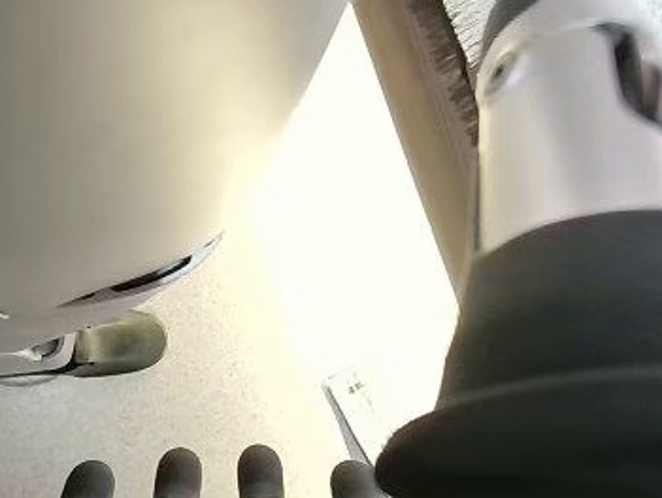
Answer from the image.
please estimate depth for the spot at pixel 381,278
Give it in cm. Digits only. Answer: 69.8
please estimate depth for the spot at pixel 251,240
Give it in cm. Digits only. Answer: 63.8
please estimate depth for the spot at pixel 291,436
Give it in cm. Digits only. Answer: 63.7
